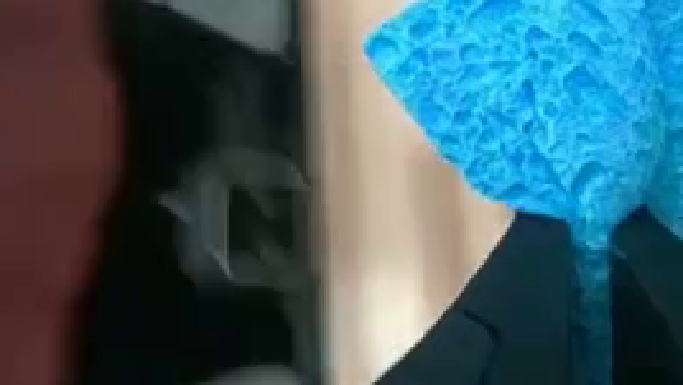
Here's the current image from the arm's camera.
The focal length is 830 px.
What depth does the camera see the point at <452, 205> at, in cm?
Approximately 32.5 cm.
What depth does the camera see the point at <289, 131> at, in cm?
Approximately 38.0 cm.
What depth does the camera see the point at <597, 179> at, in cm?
Approximately 9.0 cm.
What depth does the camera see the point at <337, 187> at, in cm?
Approximately 36.9 cm.
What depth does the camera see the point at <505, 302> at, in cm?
Approximately 7.5 cm.
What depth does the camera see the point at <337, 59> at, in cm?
Approximately 37.2 cm.
